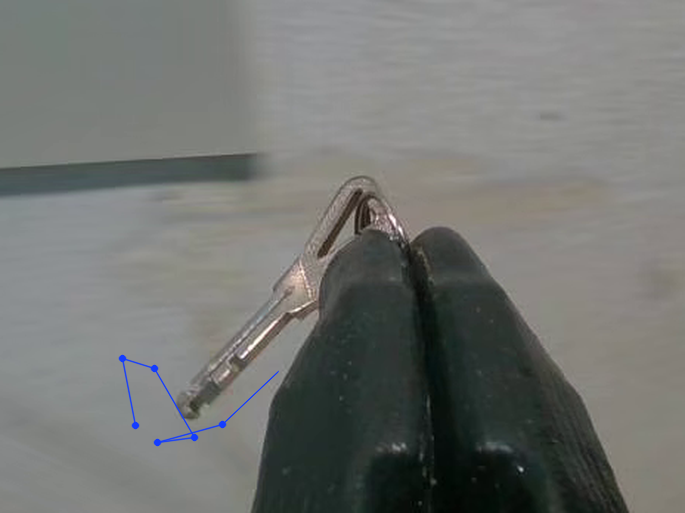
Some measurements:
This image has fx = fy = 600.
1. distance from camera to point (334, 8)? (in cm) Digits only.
21.1
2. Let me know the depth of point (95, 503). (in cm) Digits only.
32.3
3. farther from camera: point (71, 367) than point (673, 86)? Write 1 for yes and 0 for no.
1
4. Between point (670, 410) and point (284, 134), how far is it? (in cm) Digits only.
23.2
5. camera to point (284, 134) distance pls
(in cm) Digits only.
23.1
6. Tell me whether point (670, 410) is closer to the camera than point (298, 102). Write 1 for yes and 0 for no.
0
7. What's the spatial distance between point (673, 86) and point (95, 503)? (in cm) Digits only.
34.2
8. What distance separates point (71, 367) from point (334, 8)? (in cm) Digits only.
20.4
